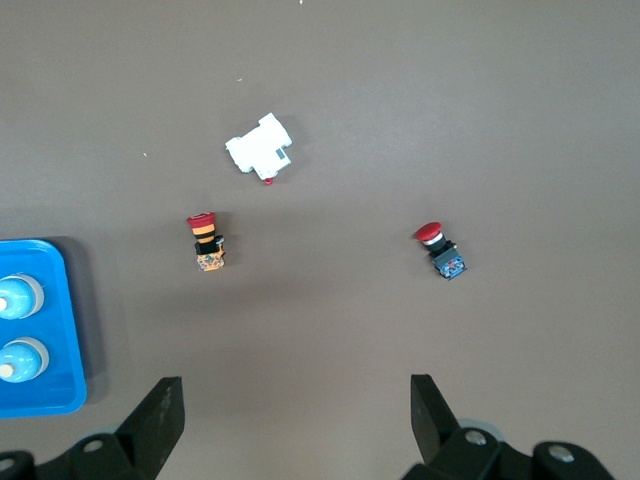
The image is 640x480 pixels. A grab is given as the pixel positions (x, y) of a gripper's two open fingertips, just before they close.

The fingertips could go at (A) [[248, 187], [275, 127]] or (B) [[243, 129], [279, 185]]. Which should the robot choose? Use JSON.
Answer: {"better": "B", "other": "finger_hits_object"}

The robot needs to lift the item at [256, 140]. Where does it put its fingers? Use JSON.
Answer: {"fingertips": [[257, 179], [279, 116]]}

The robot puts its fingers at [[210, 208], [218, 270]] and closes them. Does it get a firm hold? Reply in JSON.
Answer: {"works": true}

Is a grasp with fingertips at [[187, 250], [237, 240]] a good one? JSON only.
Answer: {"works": true}

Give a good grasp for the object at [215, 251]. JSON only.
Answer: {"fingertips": [[191, 244], [230, 236]]}

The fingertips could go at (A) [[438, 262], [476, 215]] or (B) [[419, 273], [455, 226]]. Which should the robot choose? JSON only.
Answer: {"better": "B", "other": "finger_hits_object"}

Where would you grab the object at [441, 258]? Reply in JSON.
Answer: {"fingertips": [[422, 260], [457, 238]]}

